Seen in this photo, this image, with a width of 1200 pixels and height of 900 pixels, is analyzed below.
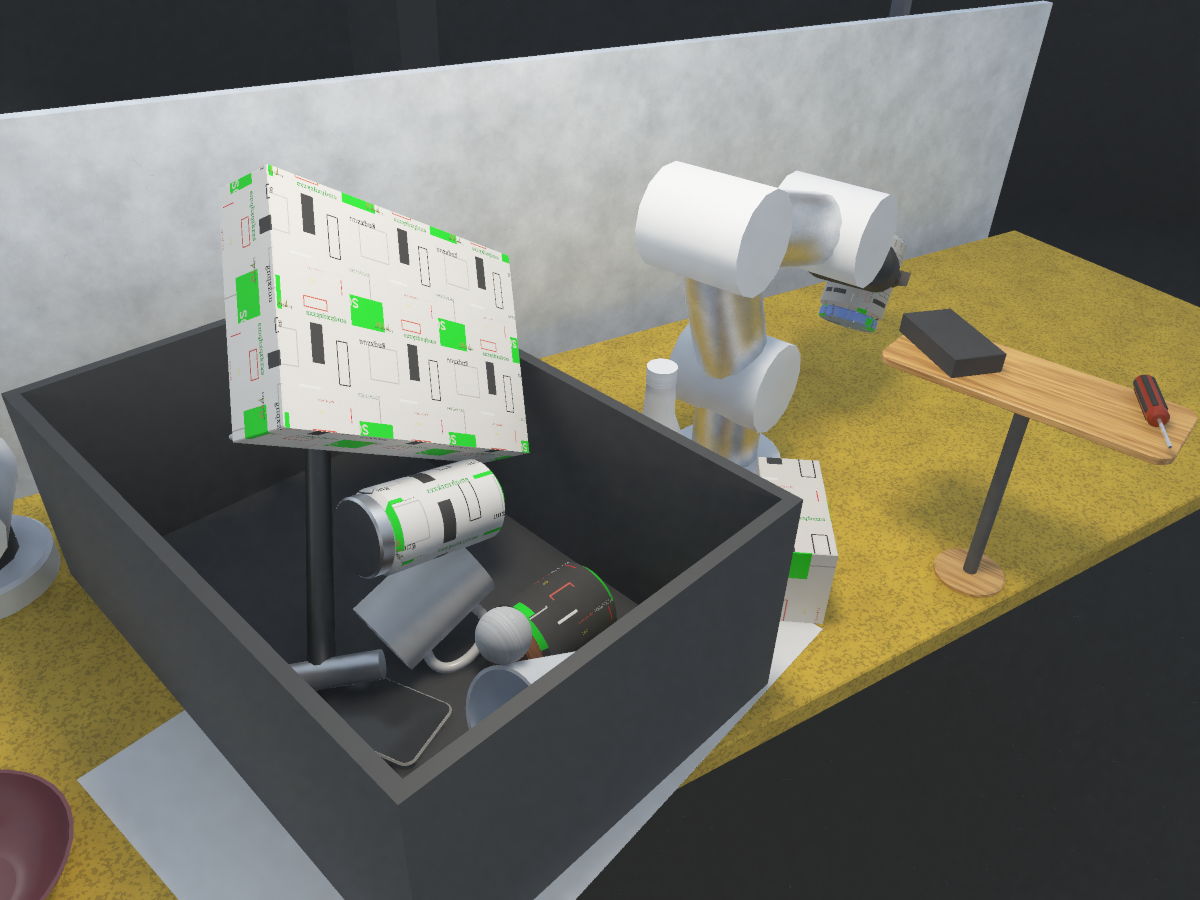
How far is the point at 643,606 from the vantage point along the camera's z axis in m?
0.667

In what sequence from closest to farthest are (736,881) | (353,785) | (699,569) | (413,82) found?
1. (353,785)
2. (699,569)
3. (413,82)
4. (736,881)

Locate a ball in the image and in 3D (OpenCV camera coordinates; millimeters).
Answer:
[503,635], at (-70, 135, 695)

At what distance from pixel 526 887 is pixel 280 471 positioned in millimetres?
606

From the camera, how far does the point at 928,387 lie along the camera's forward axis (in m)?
1.358

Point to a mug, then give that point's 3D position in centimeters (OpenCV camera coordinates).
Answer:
(427, 607), at (-15.4, 14.0, 85.0)

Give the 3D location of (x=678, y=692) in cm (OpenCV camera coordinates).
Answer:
(6.2, 19.2, 75.3)

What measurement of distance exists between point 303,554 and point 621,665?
0.494m

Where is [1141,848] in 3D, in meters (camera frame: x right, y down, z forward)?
(0.912, 0.671, 1.606)

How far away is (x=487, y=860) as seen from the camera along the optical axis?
63.8 cm

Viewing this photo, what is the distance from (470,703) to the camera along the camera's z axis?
0.729m

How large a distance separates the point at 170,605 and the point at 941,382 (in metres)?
0.695

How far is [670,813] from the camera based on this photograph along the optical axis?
1.634m

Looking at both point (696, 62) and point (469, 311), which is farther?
point (696, 62)

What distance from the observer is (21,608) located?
94.4cm

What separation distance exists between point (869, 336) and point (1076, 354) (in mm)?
310

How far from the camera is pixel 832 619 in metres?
0.972

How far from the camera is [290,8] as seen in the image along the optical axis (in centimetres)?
403.3

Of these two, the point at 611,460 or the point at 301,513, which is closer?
the point at 611,460
